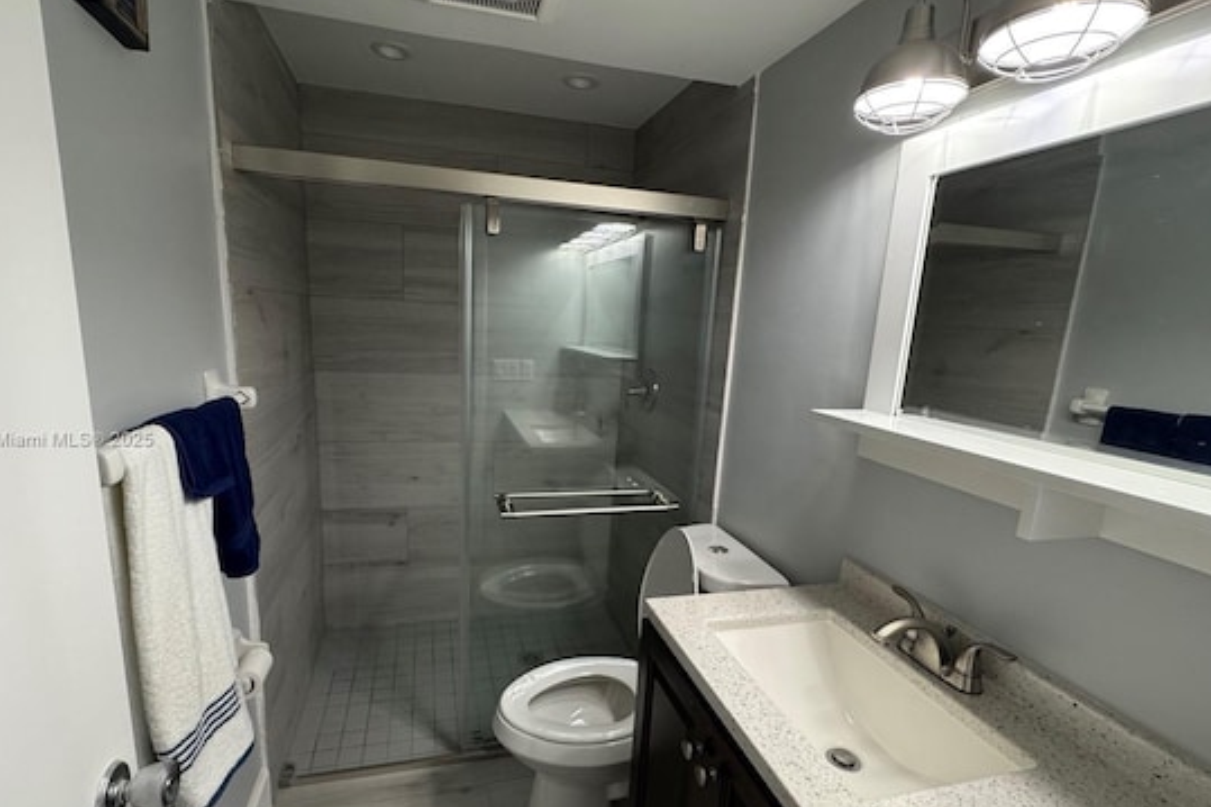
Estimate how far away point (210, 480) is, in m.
1.20
